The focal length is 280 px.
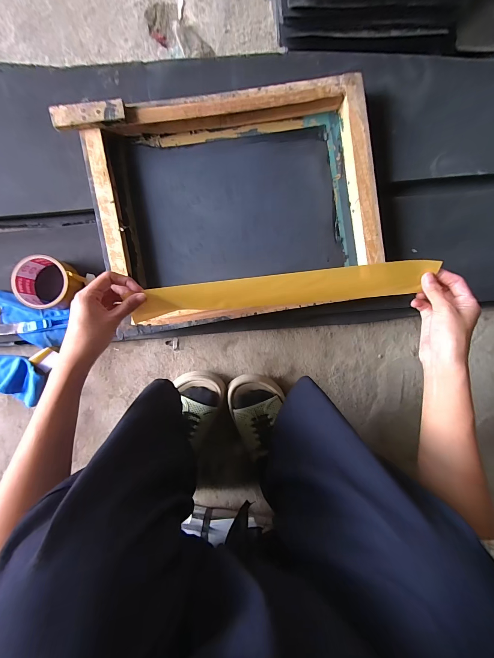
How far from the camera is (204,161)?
1.599 feet

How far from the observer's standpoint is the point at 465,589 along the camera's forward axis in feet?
0.540

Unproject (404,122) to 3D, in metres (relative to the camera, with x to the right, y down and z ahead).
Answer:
(0.283, -0.372, 0.509)

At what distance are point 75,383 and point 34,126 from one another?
1.571 ft

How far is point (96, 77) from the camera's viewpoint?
0.485m

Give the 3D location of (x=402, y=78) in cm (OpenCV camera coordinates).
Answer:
(27.9, -44.9, 50.7)

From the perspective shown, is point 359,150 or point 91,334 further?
point 359,150

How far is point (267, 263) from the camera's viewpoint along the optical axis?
0.502 meters

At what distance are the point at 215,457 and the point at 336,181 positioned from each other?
1.833ft

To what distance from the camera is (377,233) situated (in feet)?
1.565

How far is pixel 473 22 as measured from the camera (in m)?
0.553

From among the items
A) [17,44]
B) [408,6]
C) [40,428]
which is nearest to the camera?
[40,428]

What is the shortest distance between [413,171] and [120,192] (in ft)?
1.684

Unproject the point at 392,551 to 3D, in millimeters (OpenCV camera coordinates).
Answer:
(93, 142, 181)

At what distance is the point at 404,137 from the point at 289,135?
0.210 m

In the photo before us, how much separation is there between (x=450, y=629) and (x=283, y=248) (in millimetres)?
463

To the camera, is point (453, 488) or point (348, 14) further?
point (348, 14)

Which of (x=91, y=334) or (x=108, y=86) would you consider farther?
(x=108, y=86)

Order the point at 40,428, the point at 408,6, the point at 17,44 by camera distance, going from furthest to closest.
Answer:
the point at 17,44 > the point at 408,6 > the point at 40,428

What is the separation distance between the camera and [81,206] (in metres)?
0.513

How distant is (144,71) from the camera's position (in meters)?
0.489

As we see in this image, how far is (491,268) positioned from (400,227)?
8.75 inches

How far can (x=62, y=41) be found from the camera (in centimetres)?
54.6
